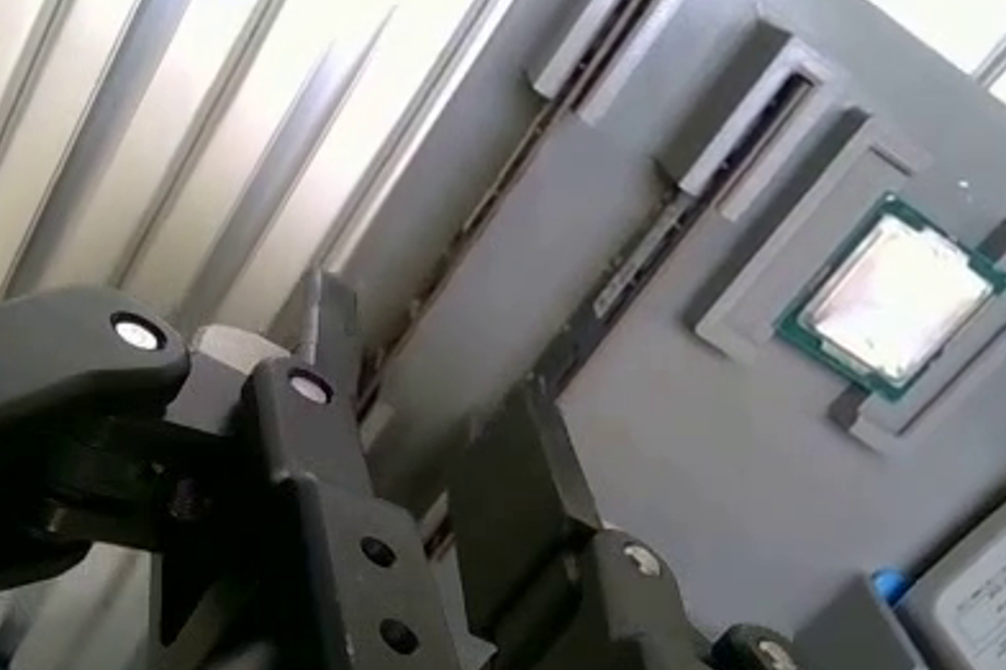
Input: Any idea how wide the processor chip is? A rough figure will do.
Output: 4 centimetres
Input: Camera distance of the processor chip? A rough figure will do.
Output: 22 centimetres
